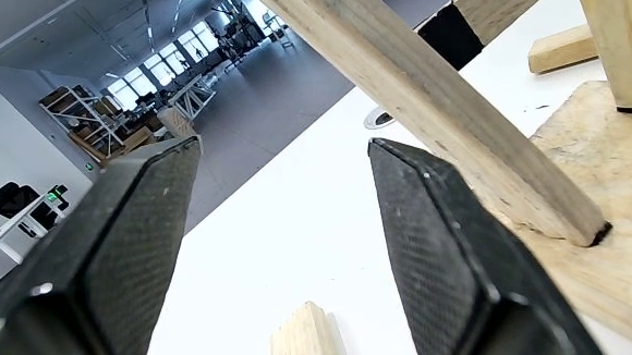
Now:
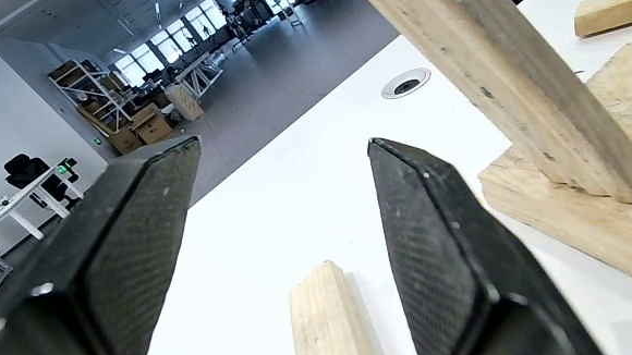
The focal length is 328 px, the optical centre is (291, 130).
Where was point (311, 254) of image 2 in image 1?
[294, 292]
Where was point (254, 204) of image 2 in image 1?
[241, 238]
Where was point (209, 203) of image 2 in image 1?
[201, 232]
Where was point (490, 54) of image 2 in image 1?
[438, 117]
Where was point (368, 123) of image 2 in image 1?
[351, 154]
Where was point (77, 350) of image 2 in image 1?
on the gripper
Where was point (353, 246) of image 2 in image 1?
[335, 284]
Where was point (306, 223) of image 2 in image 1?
[291, 259]
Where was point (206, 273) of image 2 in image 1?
[192, 313]
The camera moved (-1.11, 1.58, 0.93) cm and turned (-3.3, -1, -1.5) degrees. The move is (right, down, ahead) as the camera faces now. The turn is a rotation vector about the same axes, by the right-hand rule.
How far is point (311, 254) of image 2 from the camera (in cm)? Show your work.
In image 1: (294, 292)
Lens distortion: small
With the camera's turn undone = (294, 292) rotated by (3.3, 1, 1.5) degrees = (296, 269)
Shift in x = 296 − 311 = -15 px
Pixels from centre = 296 − 291 = 5 px
Depth = (focal length × move right − pixels from centre × move ahead) ÷ shift = (328 × (-1.11) − 5 × 0.93) ÷ (-15) = (-364.08 − 4.65) ÷ (-15) = -368.73 ÷ (-15) = 24.6 cm
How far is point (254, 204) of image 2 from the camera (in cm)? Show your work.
In image 1: (241, 238)
Lens distortion: small
With the camera's turn undone = (241, 238) rotated by (3.3, 1, 1.5) degrees = (245, 216)
Shift in y = 216 − 204 = 12 px
Pixels from centre = 216 − 130 = 86 px
Depth = (focal length × move down − pixels from centre × move ahead) ÷ shift = (328 × 1.58 − 86 × 0.93) ÷ 12 = (518.24 − 79.98) ÷ 12 = 438.26 ÷ 12 = 36.5 cm
